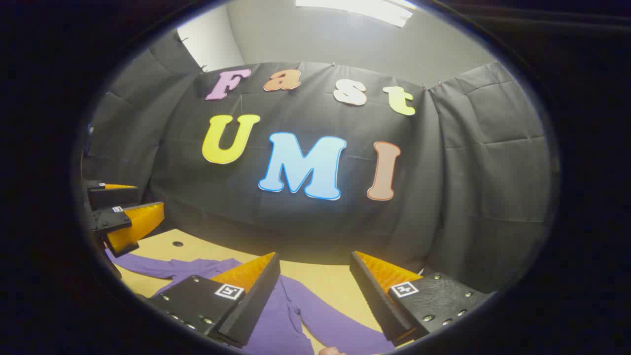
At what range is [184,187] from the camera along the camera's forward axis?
0.623 meters

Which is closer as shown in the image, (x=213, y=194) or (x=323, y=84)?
(x=213, y=194)

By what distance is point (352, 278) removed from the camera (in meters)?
0.511

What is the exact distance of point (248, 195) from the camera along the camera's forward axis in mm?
653

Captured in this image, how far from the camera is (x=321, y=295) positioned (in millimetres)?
388

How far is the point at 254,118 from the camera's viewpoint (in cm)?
70.7

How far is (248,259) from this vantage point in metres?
0.556

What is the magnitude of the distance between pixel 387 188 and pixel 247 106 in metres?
0.872

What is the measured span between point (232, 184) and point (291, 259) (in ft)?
1.551

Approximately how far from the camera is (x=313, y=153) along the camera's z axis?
671 millimetres

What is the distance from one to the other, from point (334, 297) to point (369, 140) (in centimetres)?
74.6

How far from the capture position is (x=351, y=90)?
2.459 ft

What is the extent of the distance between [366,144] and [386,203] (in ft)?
1.067

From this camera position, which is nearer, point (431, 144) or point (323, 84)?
point (431, 144)

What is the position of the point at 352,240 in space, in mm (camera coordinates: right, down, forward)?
(165, 307, 667)

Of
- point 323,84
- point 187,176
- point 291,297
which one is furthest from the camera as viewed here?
point 323,84

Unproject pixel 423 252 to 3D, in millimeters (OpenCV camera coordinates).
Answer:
(566, 423, 609)

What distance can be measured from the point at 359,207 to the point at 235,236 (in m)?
0.591

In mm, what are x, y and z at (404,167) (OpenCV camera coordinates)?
(438, -79, 696)

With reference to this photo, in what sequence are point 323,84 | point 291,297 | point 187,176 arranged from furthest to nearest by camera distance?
1. point 323,84
2. point 187,176
3. point 291,297

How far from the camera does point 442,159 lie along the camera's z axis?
663mm

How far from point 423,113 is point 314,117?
68.7 centimetres

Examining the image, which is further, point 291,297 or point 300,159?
point 300,159
